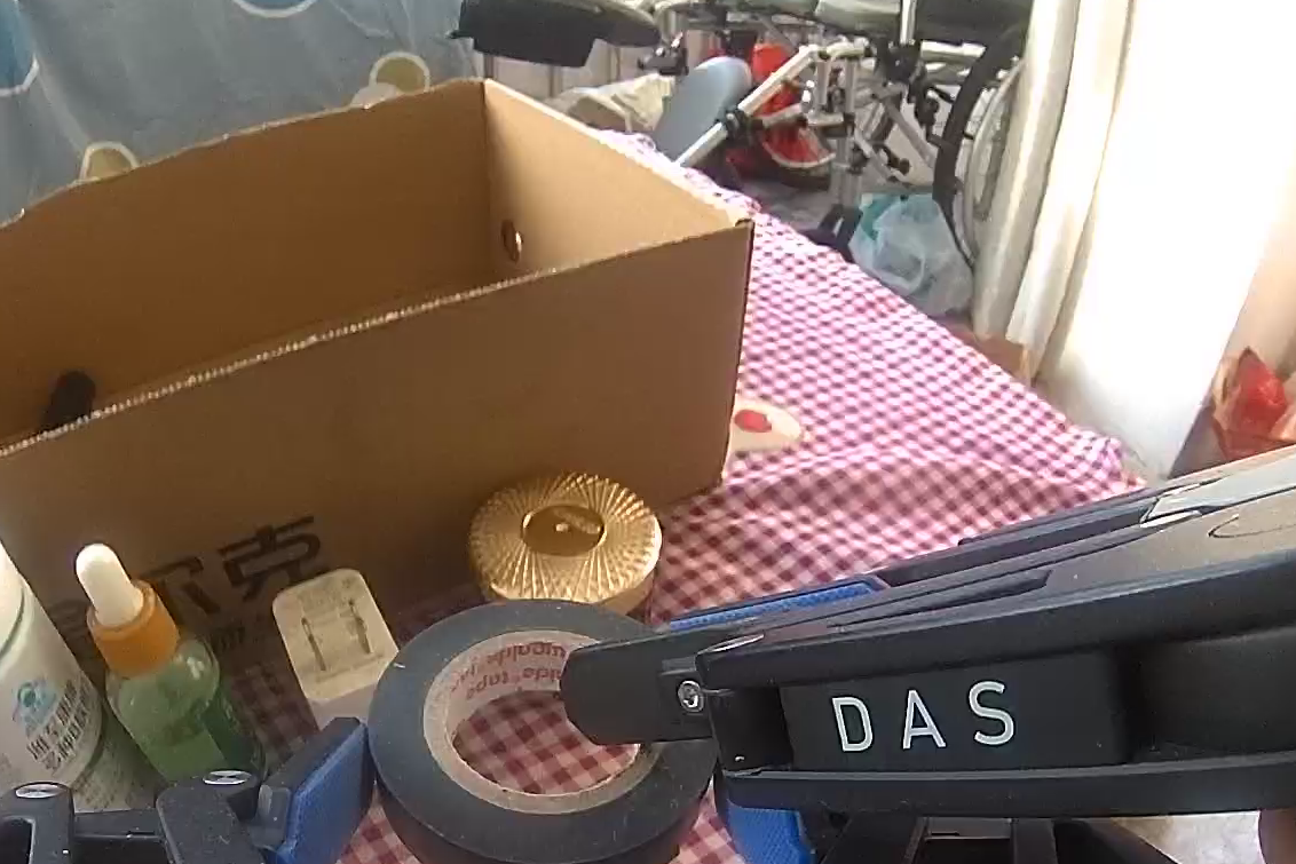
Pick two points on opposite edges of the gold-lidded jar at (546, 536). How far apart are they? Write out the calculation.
Actual span ~ 5.6 cm
Endpoints: (470, 529), (660, 548)
Span in pixels = sqrt((660 - 470)**2 + (548 - 529)**2) = 191 px
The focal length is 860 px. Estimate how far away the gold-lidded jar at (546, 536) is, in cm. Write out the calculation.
Distance = focal length * actual span / span in pixels = 860 * 5.6 / 191 = 25.2 cm
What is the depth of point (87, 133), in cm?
125.3
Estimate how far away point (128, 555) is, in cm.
21.9
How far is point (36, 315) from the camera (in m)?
0.345
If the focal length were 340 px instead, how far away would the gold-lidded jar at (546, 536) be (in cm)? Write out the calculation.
Distance = focal length * actual span / span in pixels = 340 * 5.6 / 191 = 10.0 cm
